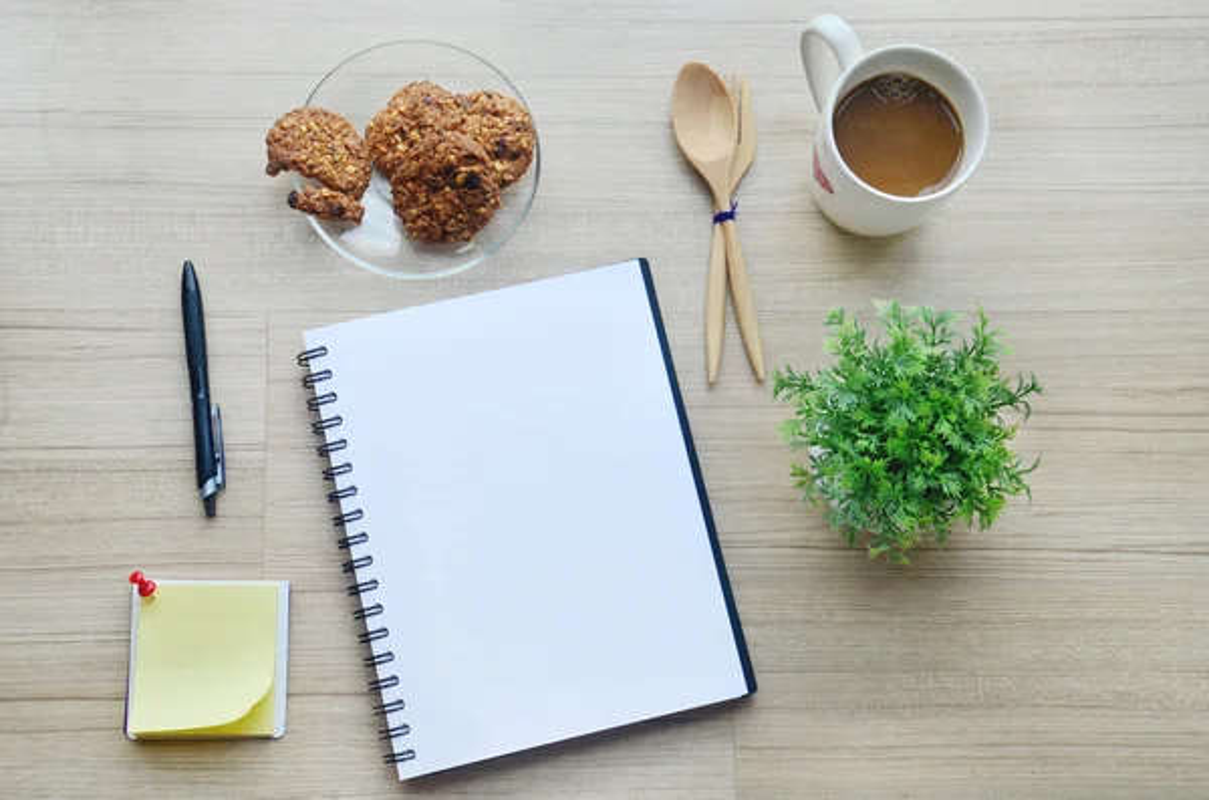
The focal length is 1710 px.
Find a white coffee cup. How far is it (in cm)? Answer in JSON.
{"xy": [853, 73], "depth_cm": 89.0}
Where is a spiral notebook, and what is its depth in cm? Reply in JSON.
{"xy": [524, 518], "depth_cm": 93.1}
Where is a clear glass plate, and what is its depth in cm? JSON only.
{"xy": [379, 212], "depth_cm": 92.8}
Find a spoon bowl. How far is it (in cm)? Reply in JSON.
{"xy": [706, 123], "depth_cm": 94.5}
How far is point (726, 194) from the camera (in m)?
0.941
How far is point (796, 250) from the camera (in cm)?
94.9
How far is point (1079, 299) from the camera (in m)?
0.951
